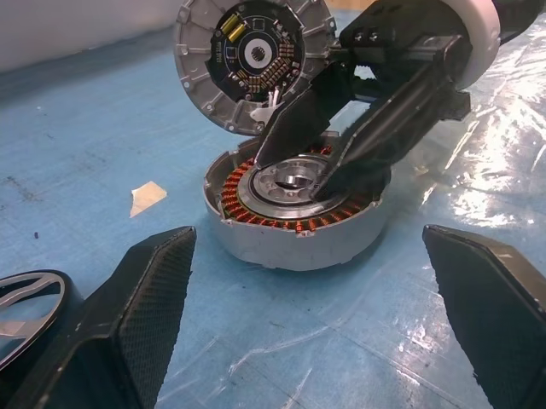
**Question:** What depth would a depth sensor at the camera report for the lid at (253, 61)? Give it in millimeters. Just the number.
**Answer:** 184

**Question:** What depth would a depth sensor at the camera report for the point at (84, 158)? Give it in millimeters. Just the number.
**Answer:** 271

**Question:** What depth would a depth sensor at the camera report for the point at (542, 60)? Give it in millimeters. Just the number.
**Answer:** 374

